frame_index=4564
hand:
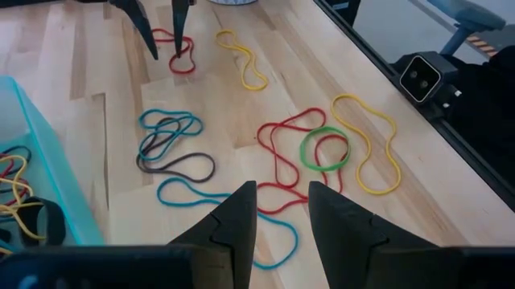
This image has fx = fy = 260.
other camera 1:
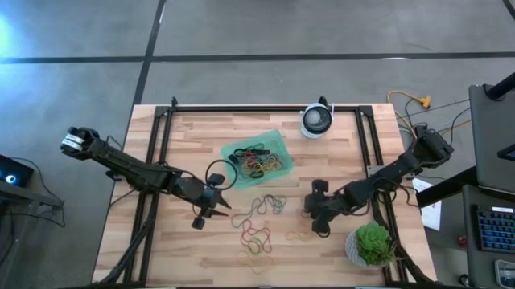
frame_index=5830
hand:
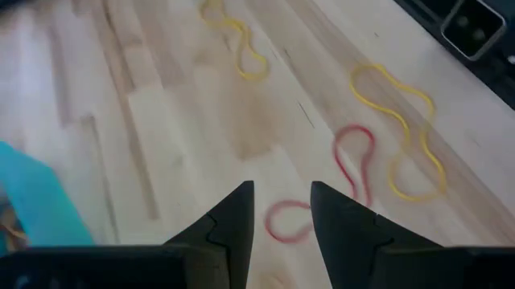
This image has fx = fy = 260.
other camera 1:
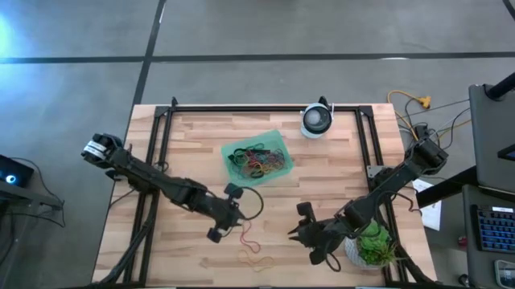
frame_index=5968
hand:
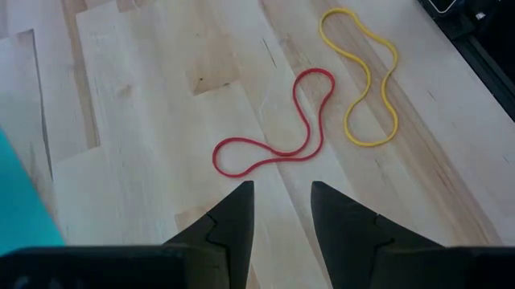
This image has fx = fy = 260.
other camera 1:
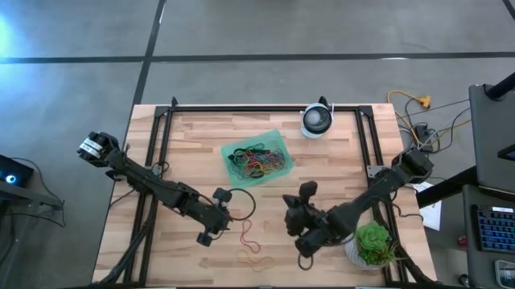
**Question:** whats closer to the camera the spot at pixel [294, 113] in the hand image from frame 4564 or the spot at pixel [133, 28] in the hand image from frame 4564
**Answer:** spot at pixel [294, 113] in the hand image from frame 4564

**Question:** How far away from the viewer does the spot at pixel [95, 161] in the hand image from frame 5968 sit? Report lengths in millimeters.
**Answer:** 214

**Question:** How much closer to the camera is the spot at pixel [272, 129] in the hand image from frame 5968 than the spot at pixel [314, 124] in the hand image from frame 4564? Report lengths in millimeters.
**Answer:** 91

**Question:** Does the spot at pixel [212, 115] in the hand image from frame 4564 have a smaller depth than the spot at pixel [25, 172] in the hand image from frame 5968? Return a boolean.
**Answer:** False

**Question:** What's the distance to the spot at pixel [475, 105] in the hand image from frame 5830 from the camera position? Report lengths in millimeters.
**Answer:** 226

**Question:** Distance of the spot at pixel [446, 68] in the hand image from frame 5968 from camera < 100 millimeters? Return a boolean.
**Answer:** False

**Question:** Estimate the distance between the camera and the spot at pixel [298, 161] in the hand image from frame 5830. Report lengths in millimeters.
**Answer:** 235

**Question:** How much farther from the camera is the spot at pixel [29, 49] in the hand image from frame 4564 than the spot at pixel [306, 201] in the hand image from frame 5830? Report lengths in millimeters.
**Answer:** 162

